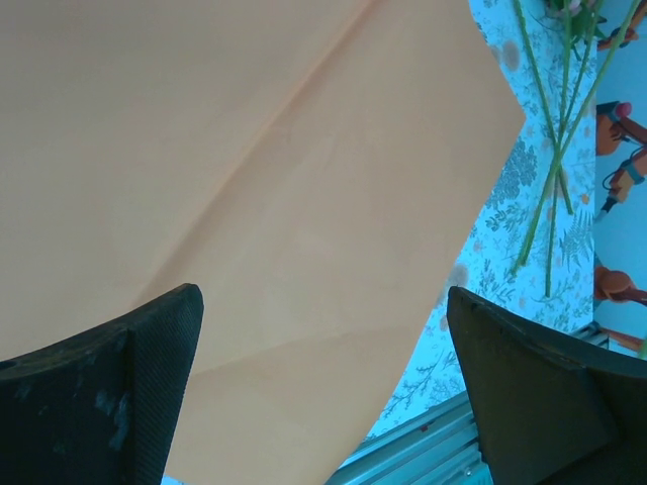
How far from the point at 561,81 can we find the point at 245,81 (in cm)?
52.6

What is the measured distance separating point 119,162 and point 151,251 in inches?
2.54

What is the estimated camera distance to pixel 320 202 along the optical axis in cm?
36.3

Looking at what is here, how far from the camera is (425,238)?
445 millimetres

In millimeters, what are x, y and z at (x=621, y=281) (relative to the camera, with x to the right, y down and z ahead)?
(560, 71, 728)

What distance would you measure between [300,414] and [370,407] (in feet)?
0.288

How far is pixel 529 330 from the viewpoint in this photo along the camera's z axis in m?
0.096

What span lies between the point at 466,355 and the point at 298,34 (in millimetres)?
308

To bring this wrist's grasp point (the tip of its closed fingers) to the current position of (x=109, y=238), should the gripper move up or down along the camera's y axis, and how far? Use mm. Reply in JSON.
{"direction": "up", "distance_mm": 22}

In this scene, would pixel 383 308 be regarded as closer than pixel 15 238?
No

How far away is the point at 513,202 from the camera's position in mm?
540

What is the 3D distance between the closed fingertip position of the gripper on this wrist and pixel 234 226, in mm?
185

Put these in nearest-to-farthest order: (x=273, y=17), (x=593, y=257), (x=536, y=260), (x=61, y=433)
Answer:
(x=61, y=433)
(x=273, y=17)
(x=536, y=260)
(x=593, y=257)

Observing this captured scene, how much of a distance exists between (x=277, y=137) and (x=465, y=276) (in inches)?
11.71

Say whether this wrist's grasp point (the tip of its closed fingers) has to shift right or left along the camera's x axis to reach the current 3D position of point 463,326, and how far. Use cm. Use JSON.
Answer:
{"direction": "right", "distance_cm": 4.6}

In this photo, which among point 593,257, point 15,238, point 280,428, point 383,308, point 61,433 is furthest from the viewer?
point 593,257

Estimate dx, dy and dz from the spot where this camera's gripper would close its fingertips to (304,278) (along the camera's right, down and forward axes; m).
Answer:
(-0.015, 0.013, 0.209)

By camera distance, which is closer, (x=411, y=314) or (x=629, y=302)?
(x=411, y=314)

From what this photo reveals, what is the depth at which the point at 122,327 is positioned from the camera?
3.91 inches

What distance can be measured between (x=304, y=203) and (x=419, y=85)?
0.194m

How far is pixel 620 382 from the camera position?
61 mm

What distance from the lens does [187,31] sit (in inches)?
11.30

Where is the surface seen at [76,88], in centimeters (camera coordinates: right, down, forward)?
(-15.6, -9.9, 25.1)

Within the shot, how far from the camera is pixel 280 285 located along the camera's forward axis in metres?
0.344

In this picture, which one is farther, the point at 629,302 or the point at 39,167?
the point at 629,302

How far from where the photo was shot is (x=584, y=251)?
0.675m

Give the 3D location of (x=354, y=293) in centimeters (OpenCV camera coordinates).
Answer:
(3.4, 5.0, 39.2)
